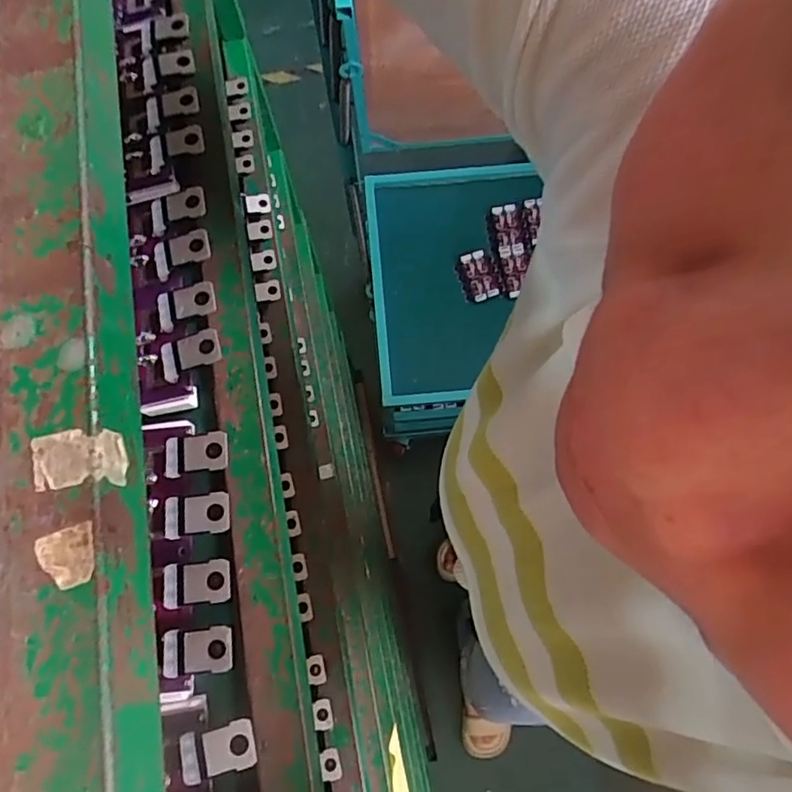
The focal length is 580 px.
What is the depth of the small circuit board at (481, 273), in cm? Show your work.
Endpoints: (468, 252), (486, 301)
True span ≈ 11.2 cm
Apparent span = √((486 − 468)² + (301 − 252)²) = 52 px
Distance from the camera = focal length × true span ÷ apparent span = 580 × 11.2 ÷ 52 = 124.9 cm
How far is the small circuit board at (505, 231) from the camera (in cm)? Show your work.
Endpoints: (510, 203), (510, 253)
True span ≈ 10.7 cm
Apparent span = 253 − 203 = 50 px
Distance from the camera = focal length × true span ÷ apparent span = 580 × 10.7 ÷ 50 = 124.1 cm
